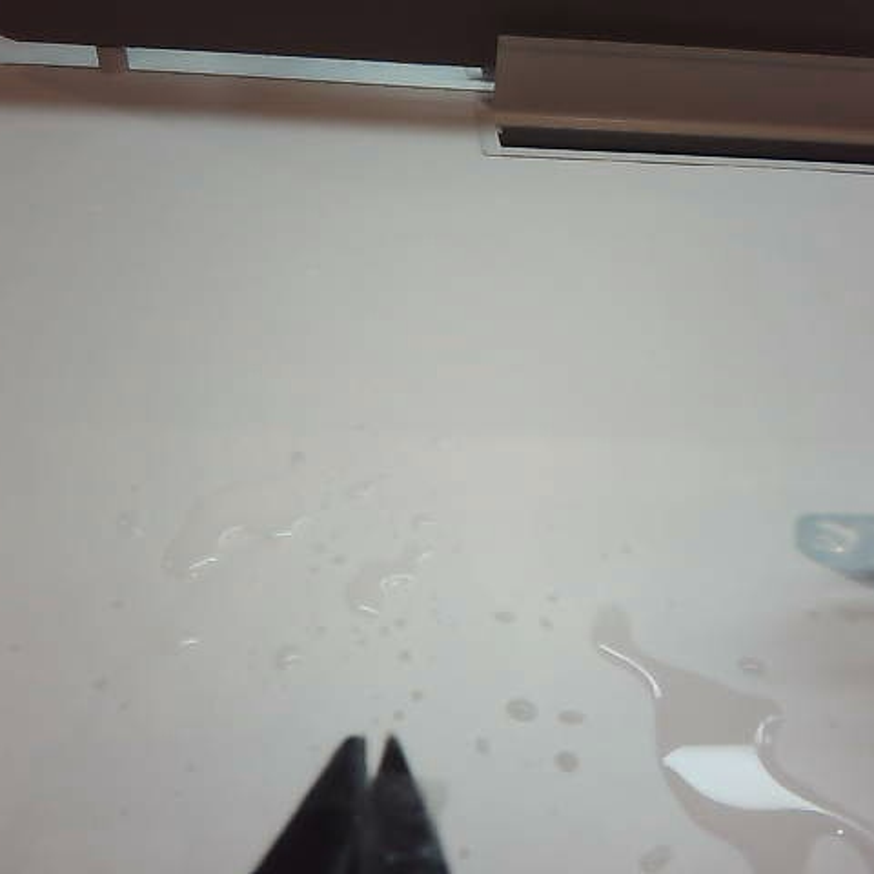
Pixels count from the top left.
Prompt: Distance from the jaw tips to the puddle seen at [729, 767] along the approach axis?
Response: around 9.3 cm

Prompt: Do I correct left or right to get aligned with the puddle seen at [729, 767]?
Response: right

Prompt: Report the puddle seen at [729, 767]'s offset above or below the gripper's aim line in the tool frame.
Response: 11.2 cm down

